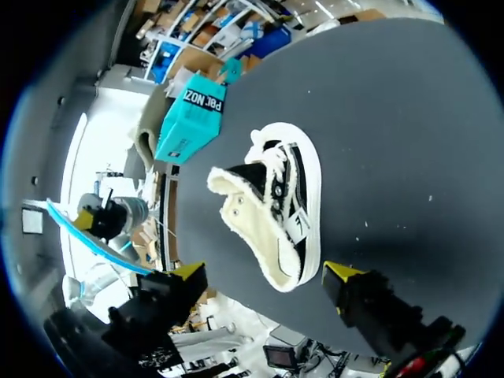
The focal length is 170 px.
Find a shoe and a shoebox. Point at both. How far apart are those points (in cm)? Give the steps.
Shoe: at (279, 213), depth ≈ 18.2 cm
Shoebox: at (193, 118), depth ≈ 41.1 cm
Difference across the image ≈ 34.0 cm
Depth difference = 41.1 − 18.2 = 22.9 cm
Straight-line distance = √(difference across the image² + depth difference²) = √(34.0² + 22.9²) = 41.0 cm
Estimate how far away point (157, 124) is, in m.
1.445
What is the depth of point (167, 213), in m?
1.240
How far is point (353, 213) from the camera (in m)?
0.197
